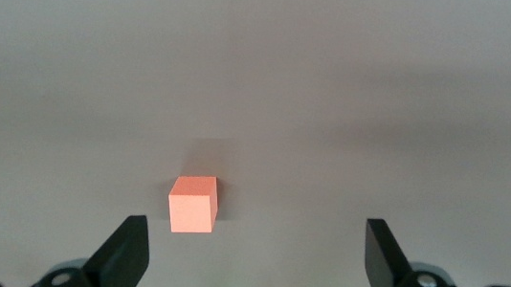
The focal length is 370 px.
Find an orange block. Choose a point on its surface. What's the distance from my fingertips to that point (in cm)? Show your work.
Where the fingertips would meet: at (260, 225), depth ≈ 16.4 cm
Orange block: at (193, 204), depth ≈ 54.1 cm
Ahead = object depth - fingertip depth = 54.1 - 16.4 = 37.7 cm
Right of the fingertips ≈ -12.2 cm
Down from the fingertips ≈ 10.7 cm
Distance = √(ahead² + right² + down²) = √(37.7² + (-12.2)² + 10.7²) = 41.0 cm
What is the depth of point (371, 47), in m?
0.54
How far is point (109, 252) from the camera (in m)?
0.12
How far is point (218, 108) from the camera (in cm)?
56.1
